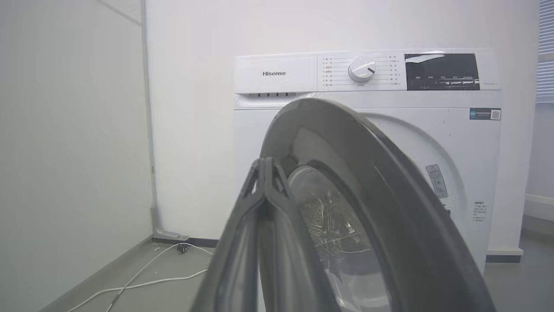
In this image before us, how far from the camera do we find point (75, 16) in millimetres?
765

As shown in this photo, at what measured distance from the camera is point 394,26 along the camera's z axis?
977mm

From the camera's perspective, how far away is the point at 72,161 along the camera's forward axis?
2.563 feet

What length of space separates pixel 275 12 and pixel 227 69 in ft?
1.212

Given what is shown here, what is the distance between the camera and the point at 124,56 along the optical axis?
1000mm

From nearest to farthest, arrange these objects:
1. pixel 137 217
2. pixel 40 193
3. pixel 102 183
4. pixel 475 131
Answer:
pixel 475 131 → pixel 40 193 → pixel 102 183 → pixel 137 217

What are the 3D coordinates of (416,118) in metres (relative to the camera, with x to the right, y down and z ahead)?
(0.312, -0.071, 0.463)

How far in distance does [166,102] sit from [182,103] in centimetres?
9.6

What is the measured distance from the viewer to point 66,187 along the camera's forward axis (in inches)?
30.10

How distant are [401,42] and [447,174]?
767 mm

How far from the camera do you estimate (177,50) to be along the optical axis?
1130 millimetres

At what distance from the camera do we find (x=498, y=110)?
1.420 feet

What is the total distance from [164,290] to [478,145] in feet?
3.941

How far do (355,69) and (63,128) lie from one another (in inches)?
39.34

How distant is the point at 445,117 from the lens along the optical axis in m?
0.453

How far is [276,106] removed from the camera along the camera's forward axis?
0.504 m

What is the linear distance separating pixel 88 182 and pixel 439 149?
1203mm

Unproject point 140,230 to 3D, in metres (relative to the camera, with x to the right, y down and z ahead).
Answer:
(-0.735, 0.438, 1.140)

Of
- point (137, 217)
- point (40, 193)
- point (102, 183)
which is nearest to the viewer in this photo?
point (40, 193)

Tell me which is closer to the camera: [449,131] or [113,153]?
[449,131]

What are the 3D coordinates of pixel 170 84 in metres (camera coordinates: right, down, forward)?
(-0.572, -0.362, 1.157)

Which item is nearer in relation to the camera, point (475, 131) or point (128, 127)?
point (475, 131)
